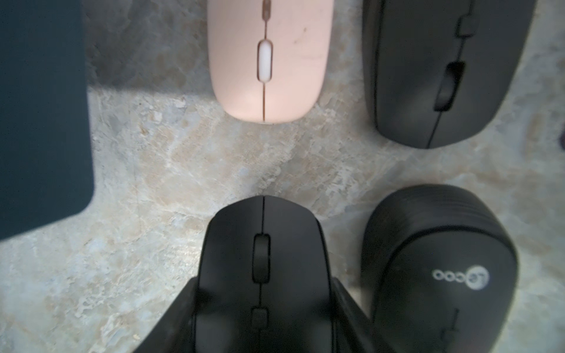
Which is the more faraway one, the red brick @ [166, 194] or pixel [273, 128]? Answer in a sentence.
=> This photo doesn't show any red brick.
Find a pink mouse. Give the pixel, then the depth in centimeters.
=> [265, 61], 9 cm
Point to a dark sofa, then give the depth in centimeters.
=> I don't see any dark sofa in this image.
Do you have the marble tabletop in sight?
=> Yes
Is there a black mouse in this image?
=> Yes
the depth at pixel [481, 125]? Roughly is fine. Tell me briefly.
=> Around 9 cm.
